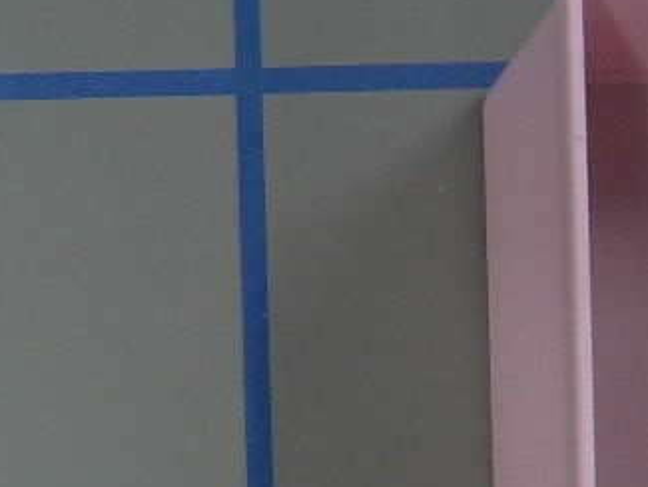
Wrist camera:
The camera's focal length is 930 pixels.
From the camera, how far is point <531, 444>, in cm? roughly 30.4 cm
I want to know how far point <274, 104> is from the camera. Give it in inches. roughly 14.3 in
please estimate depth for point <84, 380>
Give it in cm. roughly 34.0 cm
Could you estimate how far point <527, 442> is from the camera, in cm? roughly 30.9 cm
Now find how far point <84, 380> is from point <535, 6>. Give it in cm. roughly 22.6 cm
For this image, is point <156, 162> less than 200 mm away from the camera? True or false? false
